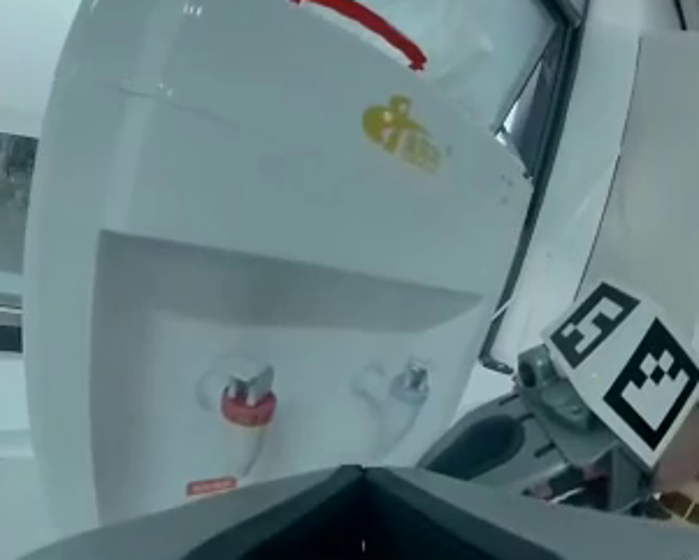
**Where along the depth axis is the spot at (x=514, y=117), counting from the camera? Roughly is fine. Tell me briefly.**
1355 millimeters from the camera.

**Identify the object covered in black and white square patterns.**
It is a cube with printed fiducial markers on its faces.

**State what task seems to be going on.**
A gripper seems to be approaching a water dispenser, perhaps to use one of its taps.

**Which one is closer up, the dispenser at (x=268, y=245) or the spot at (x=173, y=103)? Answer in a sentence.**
That's the spot at (x=173, y=103).

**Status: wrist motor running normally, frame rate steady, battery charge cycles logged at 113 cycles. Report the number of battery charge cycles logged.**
113 cycles

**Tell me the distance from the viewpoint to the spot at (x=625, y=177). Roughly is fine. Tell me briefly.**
1029 millimeters.

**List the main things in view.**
Water dispenser, two taps, marker cube, gripper

